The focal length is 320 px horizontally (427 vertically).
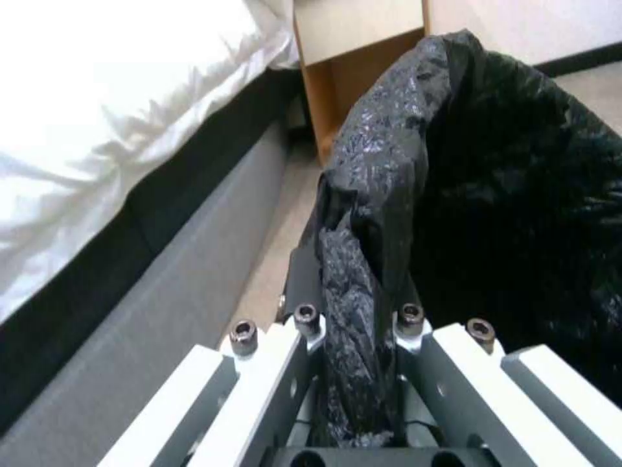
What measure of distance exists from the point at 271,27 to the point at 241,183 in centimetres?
32.9

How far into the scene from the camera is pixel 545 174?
0.601 feet

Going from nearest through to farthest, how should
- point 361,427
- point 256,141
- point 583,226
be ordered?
point 361,427, point 583,226, point 256,141

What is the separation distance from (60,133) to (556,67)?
141.9 centimetres

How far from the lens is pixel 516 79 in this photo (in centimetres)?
16.0

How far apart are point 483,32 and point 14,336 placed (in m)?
1.380

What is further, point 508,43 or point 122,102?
point 508,43

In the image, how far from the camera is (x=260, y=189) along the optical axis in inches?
35.97

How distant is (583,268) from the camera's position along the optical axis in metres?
0.189

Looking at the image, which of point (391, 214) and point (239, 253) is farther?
point (239, 253)

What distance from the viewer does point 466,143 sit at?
170 millimetres

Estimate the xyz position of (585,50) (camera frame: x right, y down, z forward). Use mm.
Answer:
(928, -476, 1071)

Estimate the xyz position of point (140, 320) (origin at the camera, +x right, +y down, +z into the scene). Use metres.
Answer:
(-0.278, 0.101, 0.512)

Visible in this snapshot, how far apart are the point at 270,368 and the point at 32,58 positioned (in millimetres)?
471

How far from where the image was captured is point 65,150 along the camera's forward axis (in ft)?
1.263

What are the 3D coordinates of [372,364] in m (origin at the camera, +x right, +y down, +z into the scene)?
(0.016, 0.025, 0.084)

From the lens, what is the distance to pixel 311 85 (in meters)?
1.070

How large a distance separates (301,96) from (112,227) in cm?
104.5

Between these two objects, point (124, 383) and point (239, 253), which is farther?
point (239, 253)

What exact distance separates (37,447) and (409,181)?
508 millimetres

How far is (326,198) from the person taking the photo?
10.9 cm

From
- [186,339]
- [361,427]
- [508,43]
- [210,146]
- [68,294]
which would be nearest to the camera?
[361,427]

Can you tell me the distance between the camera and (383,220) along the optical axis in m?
0.096
